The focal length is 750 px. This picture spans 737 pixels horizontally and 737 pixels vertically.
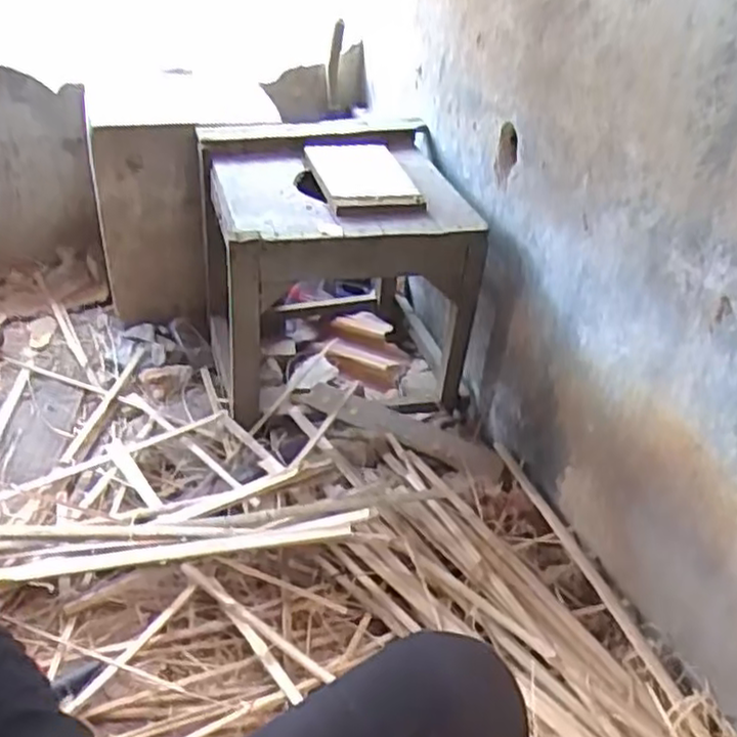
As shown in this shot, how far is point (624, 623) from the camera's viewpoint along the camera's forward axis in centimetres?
105.4

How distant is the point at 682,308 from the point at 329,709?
0.646 meters

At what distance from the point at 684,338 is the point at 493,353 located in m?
0.494

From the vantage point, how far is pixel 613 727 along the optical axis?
897 millimetres

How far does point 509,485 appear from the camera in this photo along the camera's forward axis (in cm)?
129.3

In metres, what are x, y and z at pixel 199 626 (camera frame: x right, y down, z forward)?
(-0.235, 0.359, 1.038)

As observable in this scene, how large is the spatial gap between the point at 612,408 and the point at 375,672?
2.304 feet

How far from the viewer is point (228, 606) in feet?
3.350

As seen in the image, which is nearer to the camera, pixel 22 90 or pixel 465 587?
pixel 465 587

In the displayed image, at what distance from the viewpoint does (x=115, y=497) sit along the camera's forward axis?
1.209 metres

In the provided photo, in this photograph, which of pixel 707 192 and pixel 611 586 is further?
pixel 611 586

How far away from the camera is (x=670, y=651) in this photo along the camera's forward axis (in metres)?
0.988

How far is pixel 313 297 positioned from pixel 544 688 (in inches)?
41.32

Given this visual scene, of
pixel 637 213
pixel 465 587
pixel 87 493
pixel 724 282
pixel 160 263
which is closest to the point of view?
pixel 724 282

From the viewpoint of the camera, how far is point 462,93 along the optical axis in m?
1.437

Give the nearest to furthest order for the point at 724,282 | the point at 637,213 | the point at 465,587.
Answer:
the point at 724,282 → the point at 637,213 → the point at 465,587

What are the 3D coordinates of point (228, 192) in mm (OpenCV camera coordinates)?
(-259, -326, 1388)

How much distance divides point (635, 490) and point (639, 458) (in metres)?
0.054

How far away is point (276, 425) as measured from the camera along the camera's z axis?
1.393 metres

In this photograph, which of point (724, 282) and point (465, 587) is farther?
point (465, 587)

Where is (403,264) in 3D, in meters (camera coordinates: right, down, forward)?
(0.058, -0.169, 1.218)

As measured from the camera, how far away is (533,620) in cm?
103.1

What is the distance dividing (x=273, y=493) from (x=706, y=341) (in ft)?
2.200
